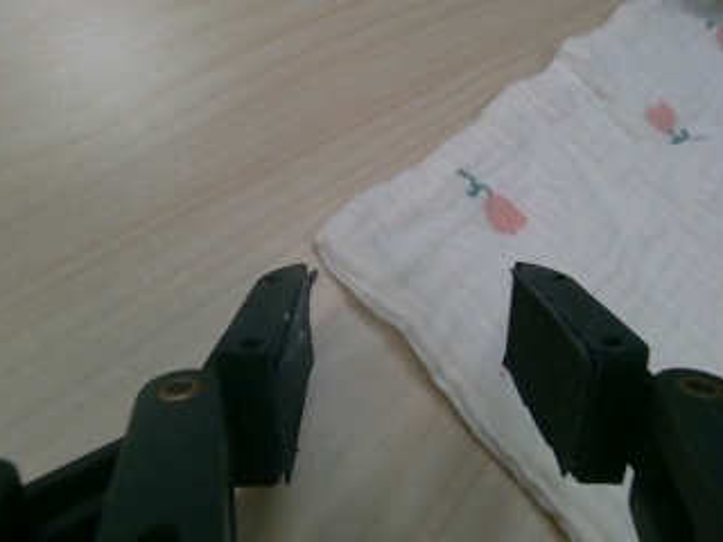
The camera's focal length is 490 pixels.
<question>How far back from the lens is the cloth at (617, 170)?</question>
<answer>About 18.6 centimeters from the camera.</answer>
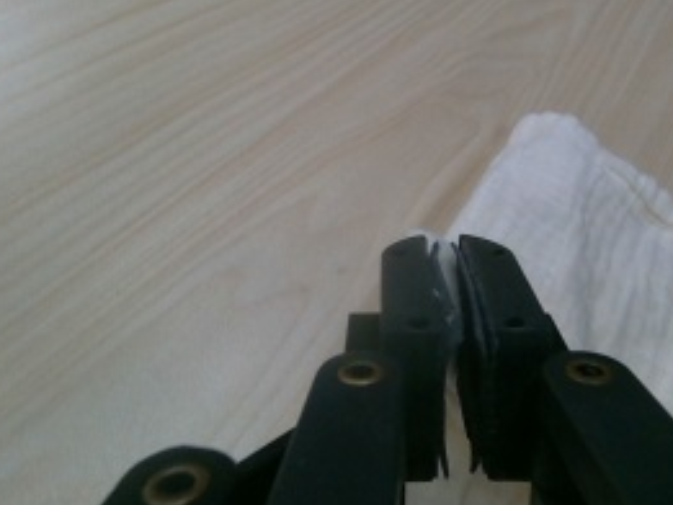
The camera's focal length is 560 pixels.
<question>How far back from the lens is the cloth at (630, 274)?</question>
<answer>About 20.1 centimeters from the camera.</answer>
